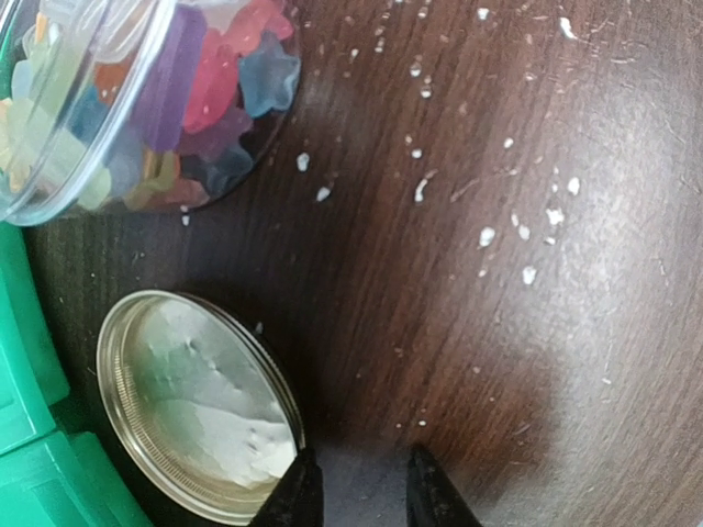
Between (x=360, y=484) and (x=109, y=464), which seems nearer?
(x=360, y=484)

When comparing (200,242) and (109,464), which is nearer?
(200,242)

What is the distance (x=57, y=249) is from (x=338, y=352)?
13.6 cm

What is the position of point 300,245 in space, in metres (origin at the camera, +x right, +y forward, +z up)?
(-0.015, 0.093, 0.008)

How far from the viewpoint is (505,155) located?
0.251ft

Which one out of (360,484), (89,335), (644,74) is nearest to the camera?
(644,74)

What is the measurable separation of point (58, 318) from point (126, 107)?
147mm

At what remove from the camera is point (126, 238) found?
0.364 feet

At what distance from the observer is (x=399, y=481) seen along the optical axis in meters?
0.096

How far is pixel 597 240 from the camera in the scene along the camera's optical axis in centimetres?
7.3

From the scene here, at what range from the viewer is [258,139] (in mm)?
85

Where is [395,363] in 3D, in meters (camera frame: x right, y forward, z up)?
(0.009, 0.091, -0.022)

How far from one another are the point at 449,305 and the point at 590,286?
35mm

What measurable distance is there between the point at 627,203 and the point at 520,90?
36 millimetres

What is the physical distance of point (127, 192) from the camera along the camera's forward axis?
0.064 m

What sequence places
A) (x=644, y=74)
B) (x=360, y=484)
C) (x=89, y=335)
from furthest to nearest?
(x=89, y=335) → (x=360, y=484) → (x=644, y=74)

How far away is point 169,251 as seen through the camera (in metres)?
0.106

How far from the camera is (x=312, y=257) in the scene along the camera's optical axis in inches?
3.66

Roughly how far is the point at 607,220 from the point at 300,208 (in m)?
0.075

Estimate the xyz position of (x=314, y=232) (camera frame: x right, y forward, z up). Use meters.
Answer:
(-0.011, 0.092, 0.011)

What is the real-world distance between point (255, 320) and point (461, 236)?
0.060 metres

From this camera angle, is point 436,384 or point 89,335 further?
point 89,335

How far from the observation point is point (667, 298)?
0.070 m
